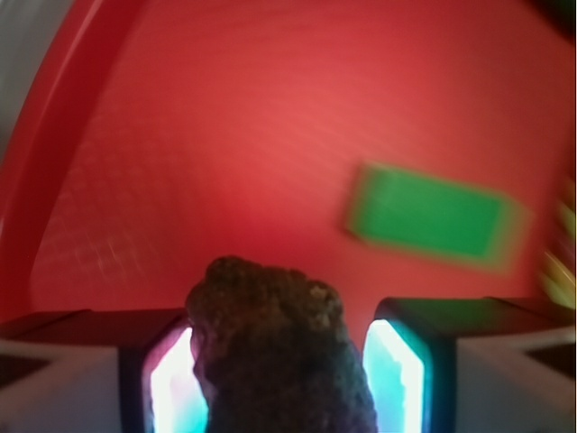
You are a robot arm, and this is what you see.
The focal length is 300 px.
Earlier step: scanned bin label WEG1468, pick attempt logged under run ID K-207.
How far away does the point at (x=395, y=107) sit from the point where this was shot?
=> 13.2 cm
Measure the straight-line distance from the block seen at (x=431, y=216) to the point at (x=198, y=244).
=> 10.4 cm
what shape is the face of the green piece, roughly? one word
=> rectangle
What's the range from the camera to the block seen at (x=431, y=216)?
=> 12.7 cm
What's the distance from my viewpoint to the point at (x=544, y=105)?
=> 13.5 cm
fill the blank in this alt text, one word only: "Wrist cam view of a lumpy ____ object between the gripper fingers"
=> brown
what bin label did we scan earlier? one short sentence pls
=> The scanned bin label was WEG1468.
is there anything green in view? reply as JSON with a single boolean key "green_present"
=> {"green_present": true}
